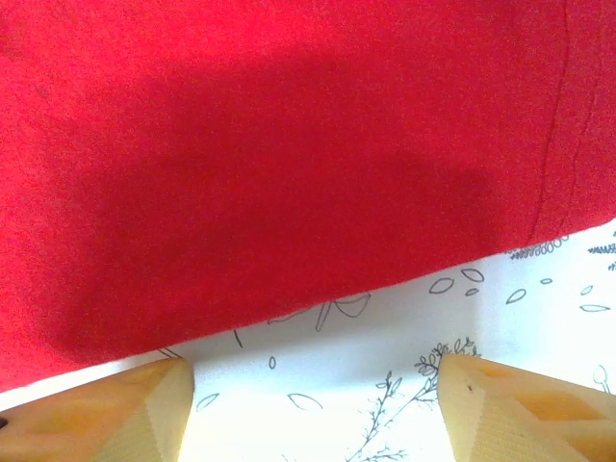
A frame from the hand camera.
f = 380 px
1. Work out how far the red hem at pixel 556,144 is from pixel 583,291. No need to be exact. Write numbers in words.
Four centimetres.
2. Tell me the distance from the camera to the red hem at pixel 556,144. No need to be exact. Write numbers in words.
Nine centimetres.
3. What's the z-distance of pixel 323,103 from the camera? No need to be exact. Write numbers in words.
Eight centimetres.
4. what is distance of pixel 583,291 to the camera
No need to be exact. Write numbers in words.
Ten centimetres.
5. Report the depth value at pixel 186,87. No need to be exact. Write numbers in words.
Eight centimetres.
